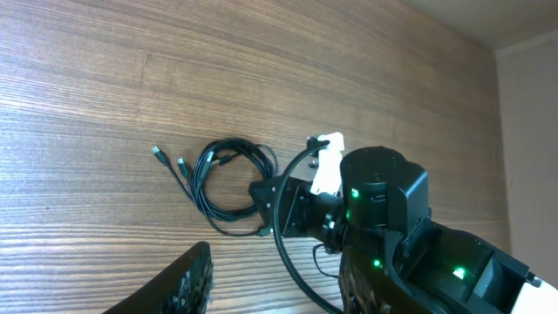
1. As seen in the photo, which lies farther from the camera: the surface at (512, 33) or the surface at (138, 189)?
surface at (512, 33)
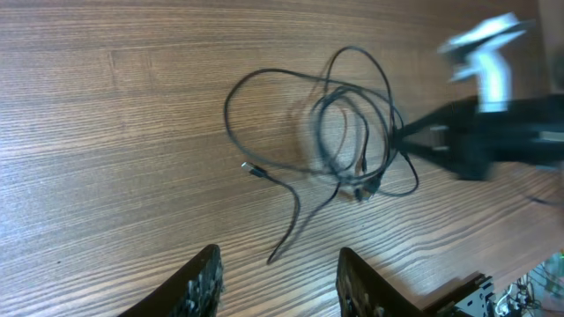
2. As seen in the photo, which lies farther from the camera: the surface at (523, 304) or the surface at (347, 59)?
surface at (523, 304)
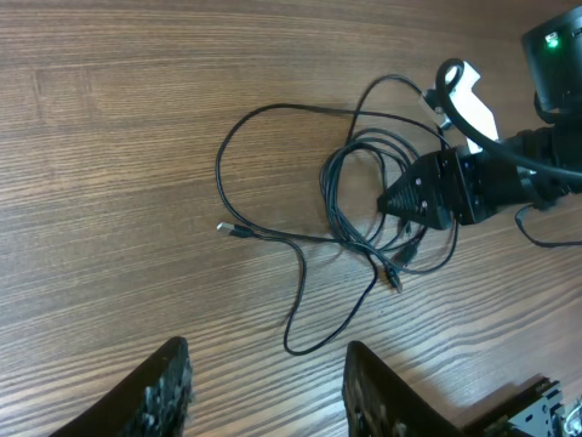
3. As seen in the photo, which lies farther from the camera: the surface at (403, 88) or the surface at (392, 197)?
surface at (403, 88)
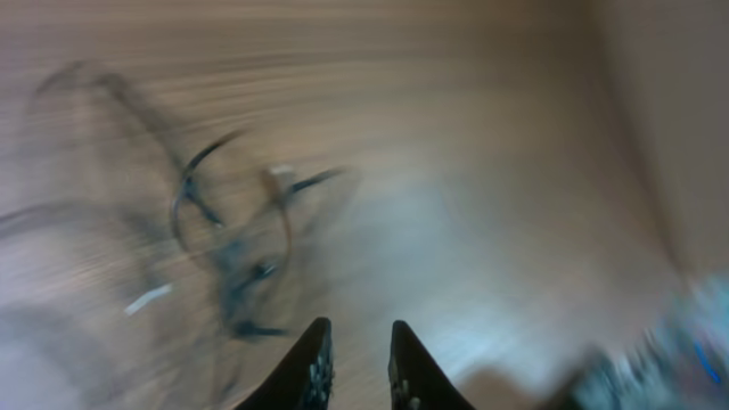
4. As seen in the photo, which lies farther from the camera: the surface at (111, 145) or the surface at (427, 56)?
surface at (427, 56)
